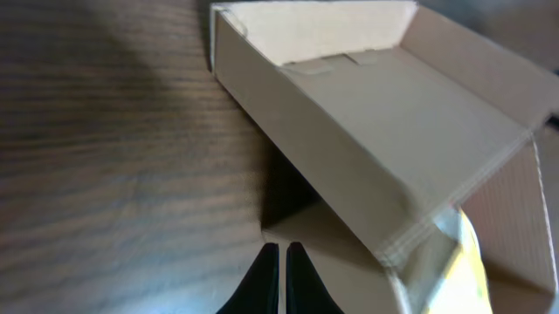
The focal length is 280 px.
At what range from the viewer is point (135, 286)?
14.7 cm

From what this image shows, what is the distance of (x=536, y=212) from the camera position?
8.79 inches

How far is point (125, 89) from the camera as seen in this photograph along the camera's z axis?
15.0cm

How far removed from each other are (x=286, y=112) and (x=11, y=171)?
0.408 feet

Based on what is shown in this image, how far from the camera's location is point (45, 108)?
0.130 metres

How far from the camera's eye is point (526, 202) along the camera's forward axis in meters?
0.227

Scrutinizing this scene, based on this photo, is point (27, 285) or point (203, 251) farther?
point (203, 251)

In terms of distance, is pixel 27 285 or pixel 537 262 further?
pixel 537 262

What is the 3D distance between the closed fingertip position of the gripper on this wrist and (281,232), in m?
0.091

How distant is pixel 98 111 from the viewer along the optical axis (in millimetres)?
142

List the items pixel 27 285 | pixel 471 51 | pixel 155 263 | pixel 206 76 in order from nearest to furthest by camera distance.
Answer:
1. pixel 27 285
2. pixel 155 263
3. pixel 206 76
4. pixel 471 51

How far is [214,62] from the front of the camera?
0.171 meters

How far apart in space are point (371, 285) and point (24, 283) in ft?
0.494

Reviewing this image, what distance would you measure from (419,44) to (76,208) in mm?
283

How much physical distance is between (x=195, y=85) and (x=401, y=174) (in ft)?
0.414

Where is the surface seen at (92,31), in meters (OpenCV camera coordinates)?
(-0.096, -0.064, 0.142)

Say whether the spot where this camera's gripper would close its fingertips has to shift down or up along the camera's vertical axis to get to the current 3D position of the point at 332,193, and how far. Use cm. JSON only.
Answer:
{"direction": "up", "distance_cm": 1.8}

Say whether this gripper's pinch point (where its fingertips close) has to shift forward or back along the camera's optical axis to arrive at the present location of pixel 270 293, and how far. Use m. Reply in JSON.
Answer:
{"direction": "back", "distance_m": 0.032}

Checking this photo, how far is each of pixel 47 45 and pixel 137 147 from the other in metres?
0.061

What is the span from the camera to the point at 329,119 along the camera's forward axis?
0.387 ft

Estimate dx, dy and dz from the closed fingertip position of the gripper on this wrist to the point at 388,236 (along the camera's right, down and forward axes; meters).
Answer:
(0.043, -0.003, 0.016)

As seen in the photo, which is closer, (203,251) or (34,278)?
(34,278)

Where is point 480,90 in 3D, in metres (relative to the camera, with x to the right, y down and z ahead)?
(0.162, -0.055, 0.228)

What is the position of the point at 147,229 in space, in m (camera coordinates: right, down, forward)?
(-0.072, 0.039, 0.152)

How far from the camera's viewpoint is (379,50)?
0.822 ft

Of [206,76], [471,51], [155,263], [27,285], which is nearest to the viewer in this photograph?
[27,285]

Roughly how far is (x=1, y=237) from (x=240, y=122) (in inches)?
5.03
